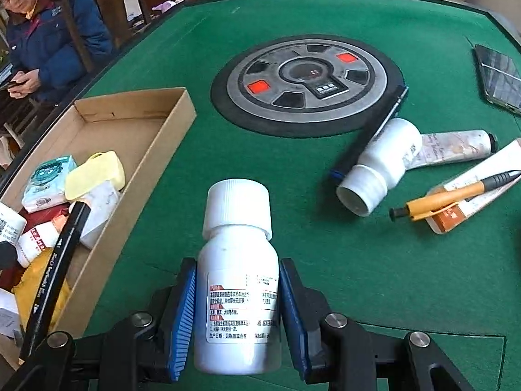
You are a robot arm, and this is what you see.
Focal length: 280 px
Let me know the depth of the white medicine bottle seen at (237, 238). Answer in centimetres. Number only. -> 11
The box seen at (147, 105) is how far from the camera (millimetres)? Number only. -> 309
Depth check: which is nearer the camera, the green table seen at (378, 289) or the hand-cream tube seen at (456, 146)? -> green table
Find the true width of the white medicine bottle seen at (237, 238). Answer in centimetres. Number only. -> 3
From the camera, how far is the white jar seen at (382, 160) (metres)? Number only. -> 0.17
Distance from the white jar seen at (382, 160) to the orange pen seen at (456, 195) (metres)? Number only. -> 0.06
